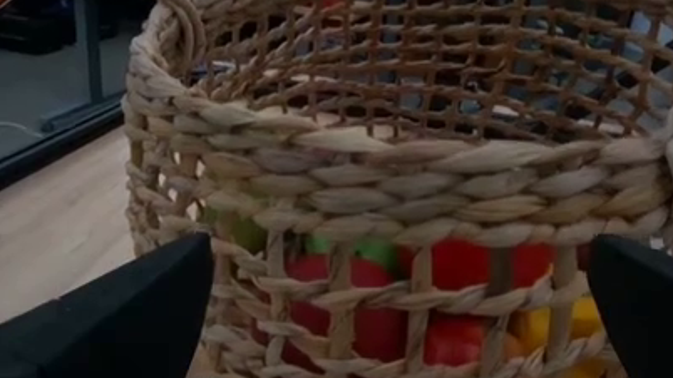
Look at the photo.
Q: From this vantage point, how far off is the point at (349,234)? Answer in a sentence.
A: The point at (349,234) is at a depth of 6.4 inches.
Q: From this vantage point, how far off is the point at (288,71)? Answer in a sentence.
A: The point at (288,71) is at a depth of 14.1 inches.
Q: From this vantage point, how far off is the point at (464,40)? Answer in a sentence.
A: The point at (464,40) is at a depth of 14.8 inches.
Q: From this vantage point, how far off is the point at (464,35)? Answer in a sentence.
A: The point at (464,35) is at a depth of 14.6 inches.
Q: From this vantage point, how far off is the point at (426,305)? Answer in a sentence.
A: The point at (426,305) is at a depth of 6.5 inches.
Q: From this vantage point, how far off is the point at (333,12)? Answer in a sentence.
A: The point at (333,12) is at a depth of 13.8 inches.
